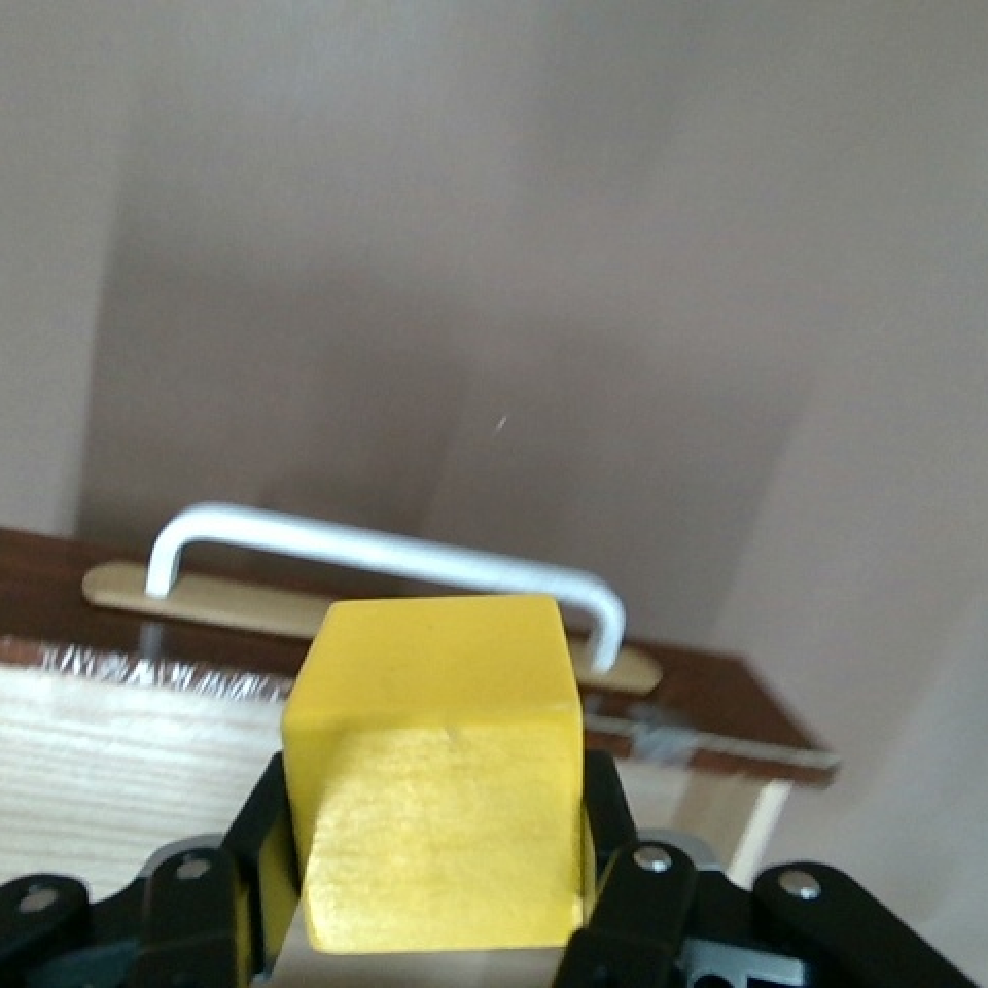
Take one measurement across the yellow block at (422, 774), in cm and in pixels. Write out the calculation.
Physical span ≈ 5.0 cm
Edges: (286, 779), (580, 769)
Span in the image = √((580 - 286)² + (779 - 769)²) = 294 px
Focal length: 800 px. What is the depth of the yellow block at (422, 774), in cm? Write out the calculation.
Distance = focal length × physical span / span in the image = 800 × 5.0 / 294 = 13.6 cm
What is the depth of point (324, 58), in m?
0.34
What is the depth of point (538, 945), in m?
0.14
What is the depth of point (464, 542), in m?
0.42
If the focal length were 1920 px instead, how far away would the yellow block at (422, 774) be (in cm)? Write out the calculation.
Distance = focal length × physical span / span in the image = 1920 × 5.0 / 294 = 32.7 cm
